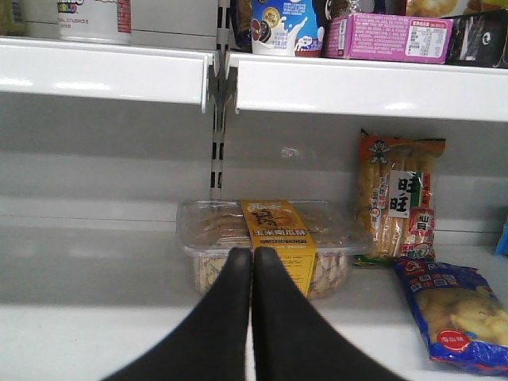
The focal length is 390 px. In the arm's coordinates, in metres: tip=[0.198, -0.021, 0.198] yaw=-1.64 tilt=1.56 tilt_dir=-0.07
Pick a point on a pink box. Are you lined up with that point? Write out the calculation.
Pink box: pixel (360, 36)
Going straight down, the gripper lands: below the image
Error right in the image ~ 0.080 m
Error up in the image ~ 0.232 m
Image right, in the arm's axes = (cos(yaw), sin(yaw)) = (cos(-1.64), sin(-1.64)) = (-0.069, -0.998)
Image up, in the arm's axes = (-sin(yaw), cos(yaw)) = (0.998, -0.069)
Move = error right * image right + error up * image up = 0.080 * (-0.069, -0.998) + 0.232 * (0.998, -0.069) = (0.226, -0.096) m
New position = tip + move = (0.198, -0.021) + (0.226, -0.096) = (0.424, -0.117) m
Distance to move = sqrt(0.226**2 + (-0.096)**2) = 0.246 m
Lined up (within 0.02 m)? 0.246 >= 0.02, so no
